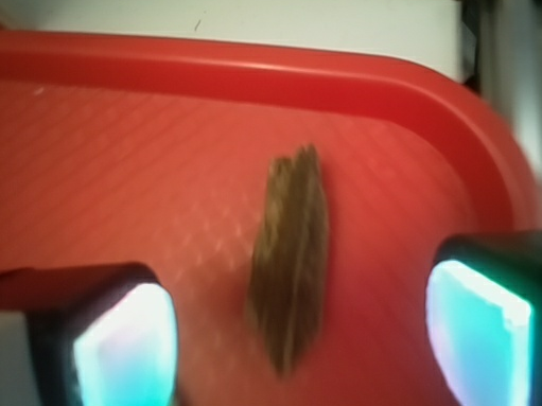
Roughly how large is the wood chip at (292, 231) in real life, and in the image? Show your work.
Real size ≈ 6.9 cm
Endpoints: (278, 372), (301, 148)
Size in pixels = √((301 − 278)² + (372 − 148)²) = 225 px
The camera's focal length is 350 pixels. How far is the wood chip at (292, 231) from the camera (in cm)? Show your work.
Depth = focal length × real size ÷ size in pixels = 350 × 6.9 ÷ 225 = 10.7 cm
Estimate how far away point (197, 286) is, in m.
0.118
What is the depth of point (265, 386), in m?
0.108
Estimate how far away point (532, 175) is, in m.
0.108
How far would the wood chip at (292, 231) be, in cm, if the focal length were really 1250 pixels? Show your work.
Depth = focal length × real size ÷ size in pixels = 1250 × 6.9 ÷ 225 = 38.3 cm
